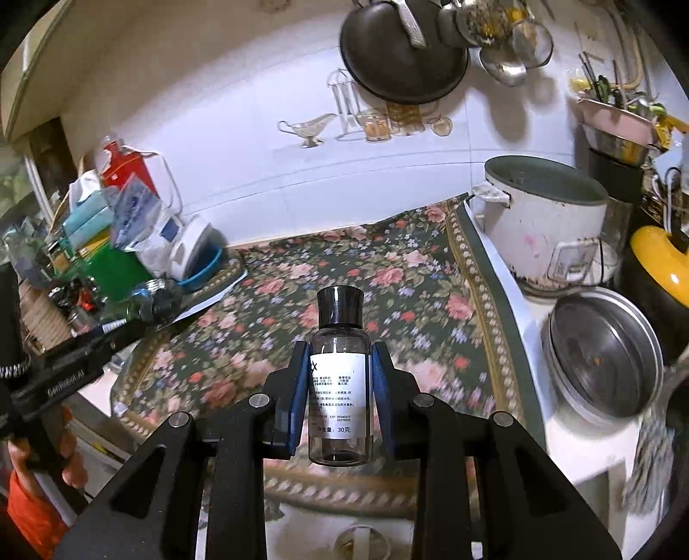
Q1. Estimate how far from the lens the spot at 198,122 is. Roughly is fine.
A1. 50 centimeters

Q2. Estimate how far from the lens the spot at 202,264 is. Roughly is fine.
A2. 66 centimeters

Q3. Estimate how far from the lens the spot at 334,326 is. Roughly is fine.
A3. 13 centimeters

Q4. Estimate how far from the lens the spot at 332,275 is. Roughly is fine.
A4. 56 centimeters

